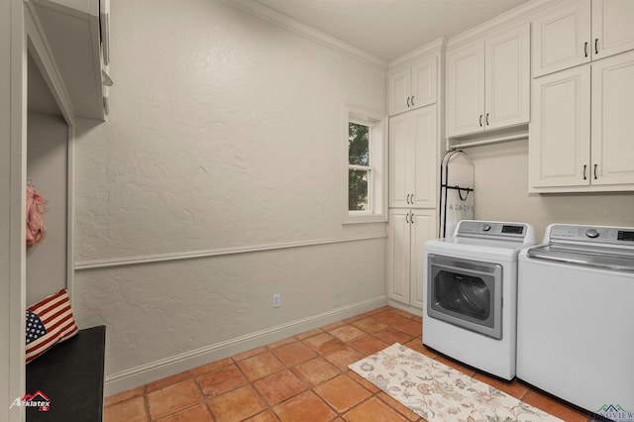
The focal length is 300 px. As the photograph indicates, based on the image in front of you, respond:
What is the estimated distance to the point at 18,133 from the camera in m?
0.71

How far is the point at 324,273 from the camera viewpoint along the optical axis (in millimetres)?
3012

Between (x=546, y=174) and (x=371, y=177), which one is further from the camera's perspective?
(x=371, y=177)

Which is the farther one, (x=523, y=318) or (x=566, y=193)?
(x=566, y=193)

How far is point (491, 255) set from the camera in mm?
2113

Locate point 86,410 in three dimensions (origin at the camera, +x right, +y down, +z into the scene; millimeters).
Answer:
(-907, 786, 1163)

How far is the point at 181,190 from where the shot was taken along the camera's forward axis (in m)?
2.17

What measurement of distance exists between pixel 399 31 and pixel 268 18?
1268 mm

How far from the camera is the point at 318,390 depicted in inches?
78.0

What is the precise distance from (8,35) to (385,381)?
95.5 inches

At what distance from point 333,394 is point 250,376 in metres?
0.62

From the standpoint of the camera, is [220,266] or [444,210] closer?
[220,266]

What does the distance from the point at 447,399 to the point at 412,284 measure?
57.8 inches

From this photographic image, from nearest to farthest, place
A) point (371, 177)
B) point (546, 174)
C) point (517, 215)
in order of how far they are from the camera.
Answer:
point (546, 174)
point (517, 215)
point (371, 177)

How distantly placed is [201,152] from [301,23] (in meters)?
1.56

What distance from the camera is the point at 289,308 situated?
2.77m

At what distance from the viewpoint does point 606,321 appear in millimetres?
1666

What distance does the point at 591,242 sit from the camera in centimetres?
207

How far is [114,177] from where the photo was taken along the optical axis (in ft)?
6.35

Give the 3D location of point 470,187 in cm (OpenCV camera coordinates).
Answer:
(161, -24, 311)

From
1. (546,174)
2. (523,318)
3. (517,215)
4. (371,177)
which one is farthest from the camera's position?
(371,177)

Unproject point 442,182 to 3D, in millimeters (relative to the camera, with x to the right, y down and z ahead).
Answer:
(1255, -283, 2959)

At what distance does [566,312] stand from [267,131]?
2.48 meters
